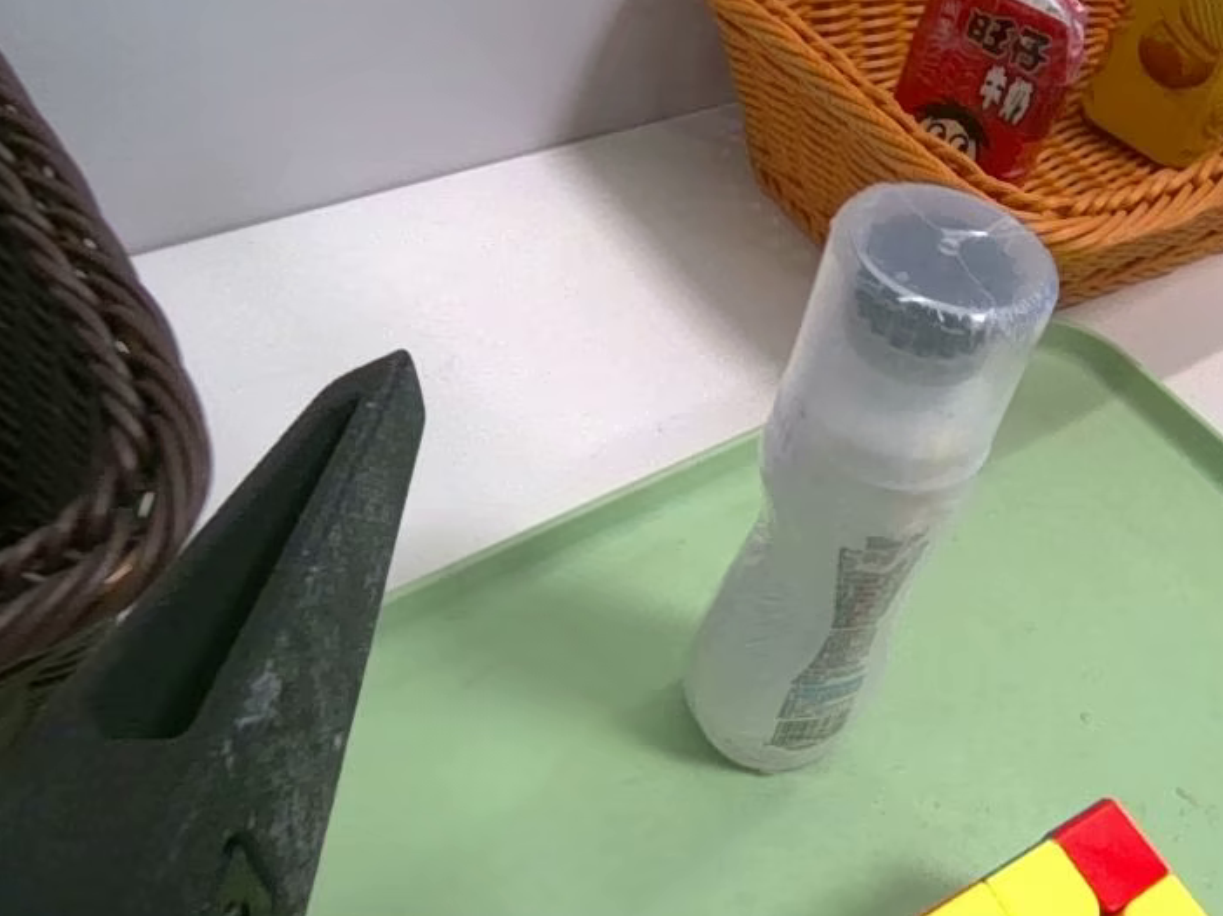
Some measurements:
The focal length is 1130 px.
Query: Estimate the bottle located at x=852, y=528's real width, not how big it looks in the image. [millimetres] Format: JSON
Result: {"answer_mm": 37}
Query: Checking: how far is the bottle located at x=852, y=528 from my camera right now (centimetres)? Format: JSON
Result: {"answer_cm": 20.4}
